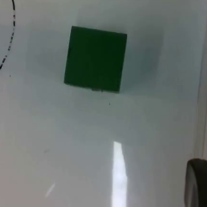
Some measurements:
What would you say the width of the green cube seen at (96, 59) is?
Close to 0.048 m.
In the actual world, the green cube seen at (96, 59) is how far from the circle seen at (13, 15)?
~0.118 m
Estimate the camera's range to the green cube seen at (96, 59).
0.244 m from the camera.
